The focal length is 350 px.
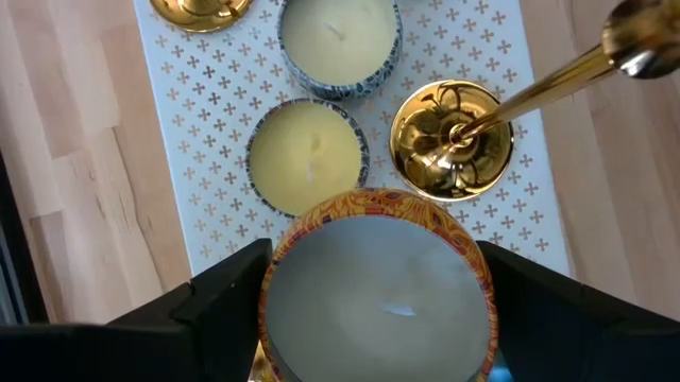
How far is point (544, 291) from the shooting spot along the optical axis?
0.073 meters

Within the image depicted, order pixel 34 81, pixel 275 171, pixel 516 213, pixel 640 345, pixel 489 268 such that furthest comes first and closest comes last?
pixel 34 81 > pixel 516 213 > pixel 275 171 > pixel 489 268 > pixel 640 345

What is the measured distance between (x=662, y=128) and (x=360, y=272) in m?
0.365

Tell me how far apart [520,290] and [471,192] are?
0.367 feet

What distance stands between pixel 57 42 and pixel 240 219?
33.2cm

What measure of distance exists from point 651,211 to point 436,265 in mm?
347

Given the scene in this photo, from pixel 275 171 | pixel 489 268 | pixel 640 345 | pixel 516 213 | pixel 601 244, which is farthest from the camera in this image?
pixel 601 244

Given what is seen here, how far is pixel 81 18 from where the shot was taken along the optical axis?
0.354 m

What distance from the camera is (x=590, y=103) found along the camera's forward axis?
31.1 cm

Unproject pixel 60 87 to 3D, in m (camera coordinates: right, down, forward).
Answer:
(-0.300, -0.114, 0.361)

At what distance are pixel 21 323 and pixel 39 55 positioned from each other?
288 millimetres

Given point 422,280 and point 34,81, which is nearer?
point 422,280

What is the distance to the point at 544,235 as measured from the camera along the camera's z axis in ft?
0.635

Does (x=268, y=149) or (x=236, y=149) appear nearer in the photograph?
(x=268, y=149)

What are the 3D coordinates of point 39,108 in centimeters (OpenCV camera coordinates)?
(-32.5, -9.3, 36.5)

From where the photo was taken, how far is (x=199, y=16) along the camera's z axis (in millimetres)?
196

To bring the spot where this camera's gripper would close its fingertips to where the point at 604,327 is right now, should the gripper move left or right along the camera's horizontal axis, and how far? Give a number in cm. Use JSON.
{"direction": "right", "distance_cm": 3.5}

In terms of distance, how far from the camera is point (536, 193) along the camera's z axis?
0.631ft

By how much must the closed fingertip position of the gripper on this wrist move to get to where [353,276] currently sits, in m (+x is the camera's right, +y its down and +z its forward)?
(-0.007, 0.003, -0.014)

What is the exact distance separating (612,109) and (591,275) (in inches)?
6.13

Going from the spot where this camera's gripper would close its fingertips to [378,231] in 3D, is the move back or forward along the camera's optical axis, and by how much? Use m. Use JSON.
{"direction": "back", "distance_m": 0.020}

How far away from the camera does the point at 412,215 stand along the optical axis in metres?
0.084

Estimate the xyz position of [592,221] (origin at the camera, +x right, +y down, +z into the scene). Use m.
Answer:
(0.235, 0.025, 0.321)

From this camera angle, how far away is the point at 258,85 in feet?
0.660

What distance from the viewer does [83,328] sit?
38 millimetres

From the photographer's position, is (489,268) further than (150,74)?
No

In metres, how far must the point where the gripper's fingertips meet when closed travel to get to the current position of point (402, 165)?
0.091
